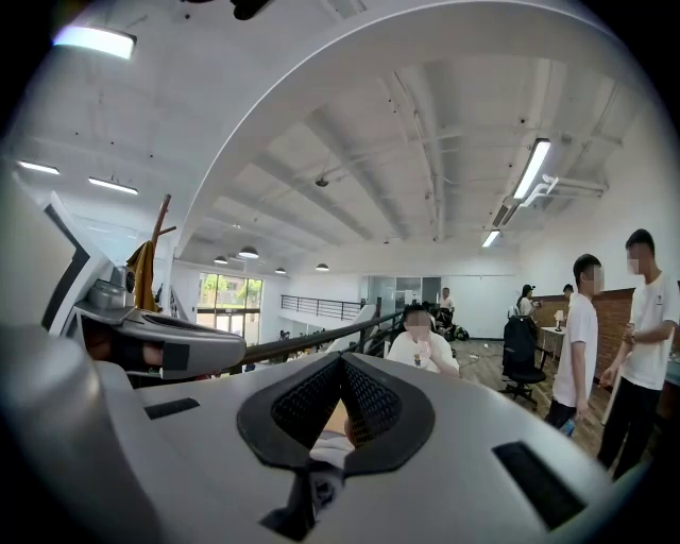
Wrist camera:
| closer to viewer pixel (367, 329) vs pixel (447, 251) | pixel (367, 329) |
| camera range to pixel (412, 231) (cm) | 503 |
| pixel (417, 237) camera depth (cm) | 527 |
| proximity winner pixel (285, 142) vs pixel (455, 245) | pixel (285, 142) |
| sensor-to-pixel (370, 176) distance (cm) | 292 |
